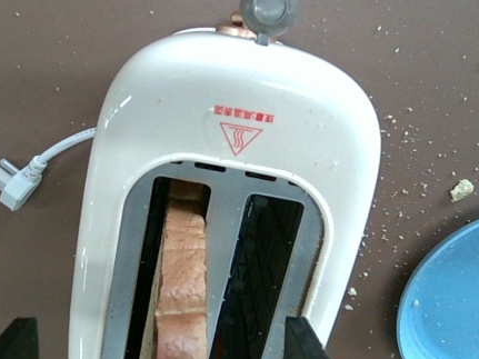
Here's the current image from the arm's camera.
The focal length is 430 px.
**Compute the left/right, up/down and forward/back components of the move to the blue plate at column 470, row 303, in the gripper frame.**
right 25.1 centimetres / down 7.4 centimetres / forward 19.6 centimetres

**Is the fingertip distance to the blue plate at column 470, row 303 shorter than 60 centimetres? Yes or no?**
yes

